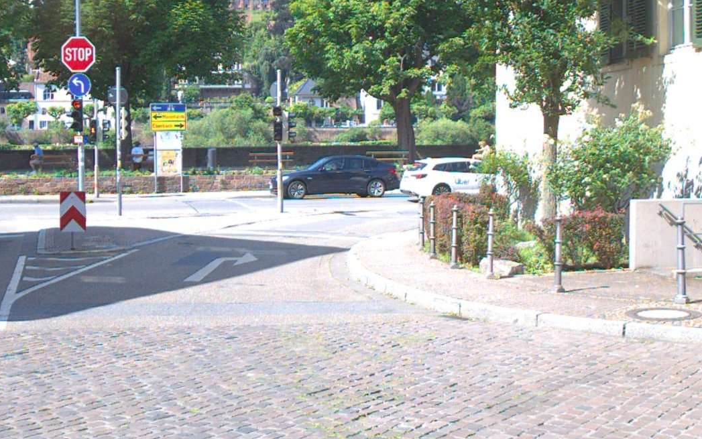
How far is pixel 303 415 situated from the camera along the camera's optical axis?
273 inches

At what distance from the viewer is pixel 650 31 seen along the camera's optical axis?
17414 mm

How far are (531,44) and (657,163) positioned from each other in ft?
9.25

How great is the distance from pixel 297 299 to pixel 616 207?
17.9 ft

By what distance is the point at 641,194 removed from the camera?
15165mm

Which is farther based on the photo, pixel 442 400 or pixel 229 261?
pixel 229 261

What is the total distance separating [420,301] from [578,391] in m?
5.54

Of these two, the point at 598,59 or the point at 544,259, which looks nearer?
the point at 544,259

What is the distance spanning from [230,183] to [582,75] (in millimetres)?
29785

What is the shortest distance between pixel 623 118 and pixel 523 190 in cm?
701

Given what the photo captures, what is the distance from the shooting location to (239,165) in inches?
2028

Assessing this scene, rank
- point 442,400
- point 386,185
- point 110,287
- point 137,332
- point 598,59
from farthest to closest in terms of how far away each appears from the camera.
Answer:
point 386,185
point 598,59
point 110,287
point 137,332
point 442,400

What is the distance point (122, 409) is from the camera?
23.0 ft

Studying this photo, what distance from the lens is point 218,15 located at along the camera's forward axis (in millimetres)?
48924

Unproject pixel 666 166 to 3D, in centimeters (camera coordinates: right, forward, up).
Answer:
(490, 1735, 79)

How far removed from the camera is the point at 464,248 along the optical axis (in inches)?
660

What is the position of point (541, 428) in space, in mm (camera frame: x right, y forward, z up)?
(1146, 6683, -1206)

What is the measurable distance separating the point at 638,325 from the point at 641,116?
5.96 m

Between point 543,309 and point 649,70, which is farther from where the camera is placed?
point 649,70

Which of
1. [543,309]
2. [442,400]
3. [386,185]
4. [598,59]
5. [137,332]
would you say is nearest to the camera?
[442,400]

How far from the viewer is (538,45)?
54.9 feet

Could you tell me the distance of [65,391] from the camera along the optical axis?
24.6 ft

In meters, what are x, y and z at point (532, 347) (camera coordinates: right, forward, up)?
(1.60, 9.81, -1.09)
